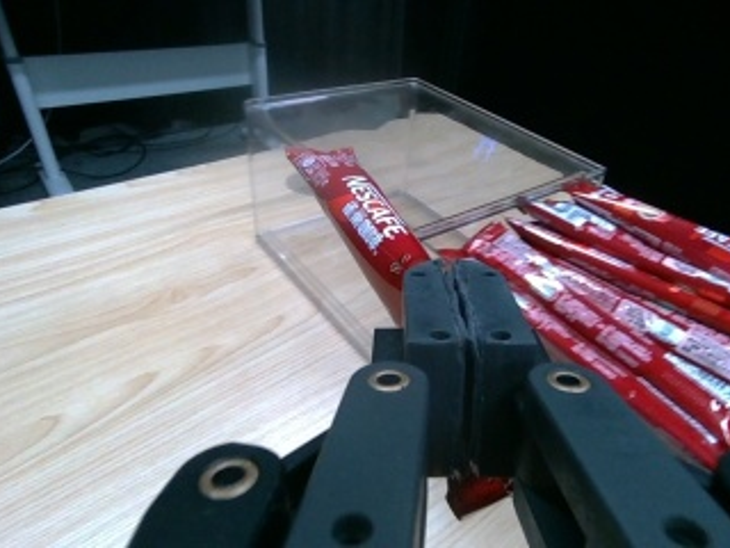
(1) ok so the surface at [516, 250] and the surface at [135, 387], which one is further away from the camera in this shot
Solution: the surface at [135, 387]
(2) Tell me how far into the scene the surface at [94, 268] sits, measured from the camera.
Solution: 364 mm
(3) Camera-to-surface at [315, 211] range?
Solution: 302 mm
